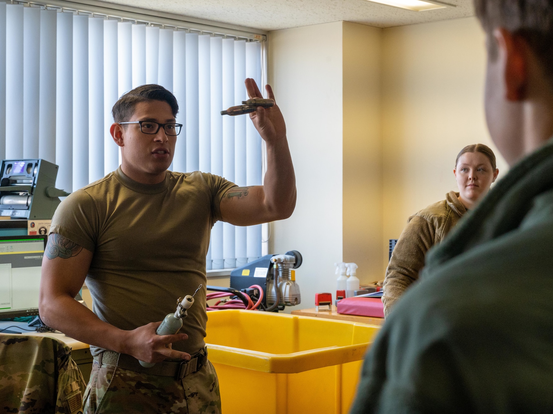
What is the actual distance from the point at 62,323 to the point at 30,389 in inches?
8.0

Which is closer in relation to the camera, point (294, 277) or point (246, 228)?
point (294, 277)

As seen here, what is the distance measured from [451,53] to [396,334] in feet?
13.0

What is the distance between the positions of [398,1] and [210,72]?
135cm

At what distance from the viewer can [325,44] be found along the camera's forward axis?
4.12 m

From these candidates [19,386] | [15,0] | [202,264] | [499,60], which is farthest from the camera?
[15,0]

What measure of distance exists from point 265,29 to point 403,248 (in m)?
2.67

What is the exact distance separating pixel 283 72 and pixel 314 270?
4.73 feet

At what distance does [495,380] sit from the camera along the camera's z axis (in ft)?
1.17

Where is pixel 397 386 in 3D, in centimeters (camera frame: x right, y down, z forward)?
(8, 11, 37)

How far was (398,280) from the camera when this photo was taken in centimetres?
216

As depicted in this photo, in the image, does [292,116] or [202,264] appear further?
[292,116]

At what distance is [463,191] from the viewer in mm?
2235

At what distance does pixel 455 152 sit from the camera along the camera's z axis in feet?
13.1

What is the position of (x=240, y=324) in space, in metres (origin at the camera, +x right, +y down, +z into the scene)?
(-0.15, 0.49, 2.50)

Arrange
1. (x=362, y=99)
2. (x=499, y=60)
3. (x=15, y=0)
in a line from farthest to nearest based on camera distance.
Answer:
(x=362, y=99), (x=15, y=0), (x=499, y=60)

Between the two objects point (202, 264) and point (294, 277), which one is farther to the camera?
point (294, 277)

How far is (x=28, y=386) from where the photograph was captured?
4.43 feet

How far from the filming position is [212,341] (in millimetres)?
2465

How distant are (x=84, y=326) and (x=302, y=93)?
3044 millimetres

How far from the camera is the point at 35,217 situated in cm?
279

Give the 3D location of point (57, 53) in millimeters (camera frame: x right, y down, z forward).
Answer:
(-1282, -904, 3571)

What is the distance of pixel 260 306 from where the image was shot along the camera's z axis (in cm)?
341
